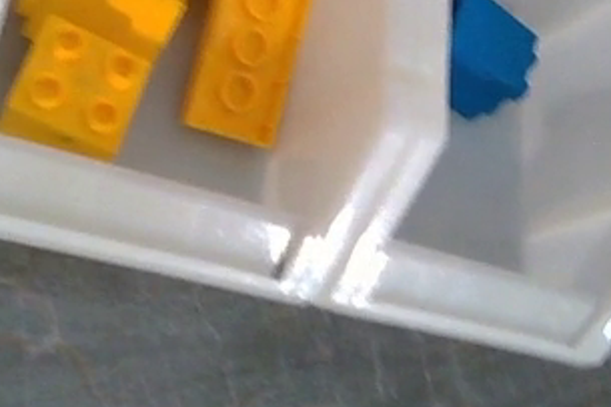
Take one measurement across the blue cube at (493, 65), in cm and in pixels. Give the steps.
Actual size ≈ 4.5 cm
Edges: (493, 1), (493, 111)
Size in the image = 111 − 1 = 110 px
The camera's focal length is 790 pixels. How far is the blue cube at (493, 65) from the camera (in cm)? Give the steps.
Depth = focal length × actual size ÷ size in the image = 790 × 4.5 ÷ 110 = 32.3 cm
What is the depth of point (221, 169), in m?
0.272
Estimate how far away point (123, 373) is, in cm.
24.0
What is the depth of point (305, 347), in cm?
27.1
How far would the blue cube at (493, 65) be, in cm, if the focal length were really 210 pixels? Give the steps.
Depth = focal length × actual size ÷ size in the image = 210 × 4.5 ÷ 110 = 8.6 cm
